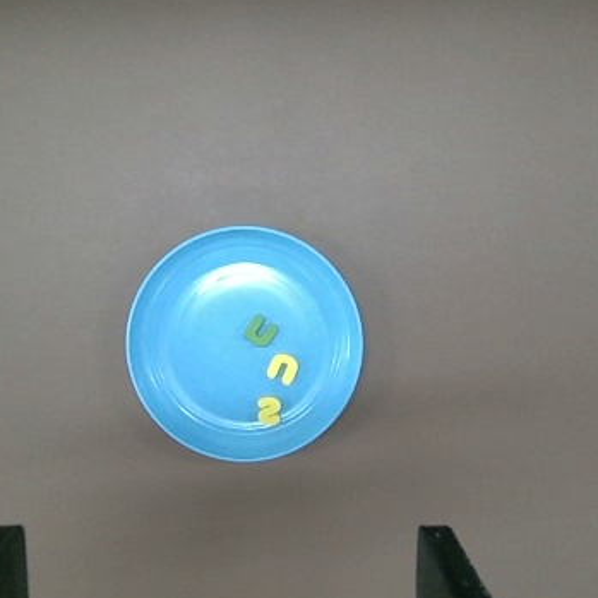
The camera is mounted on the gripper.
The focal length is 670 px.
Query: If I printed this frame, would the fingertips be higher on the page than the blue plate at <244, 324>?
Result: No.
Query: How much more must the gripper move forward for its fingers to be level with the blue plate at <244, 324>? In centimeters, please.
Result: 41.1 cm.
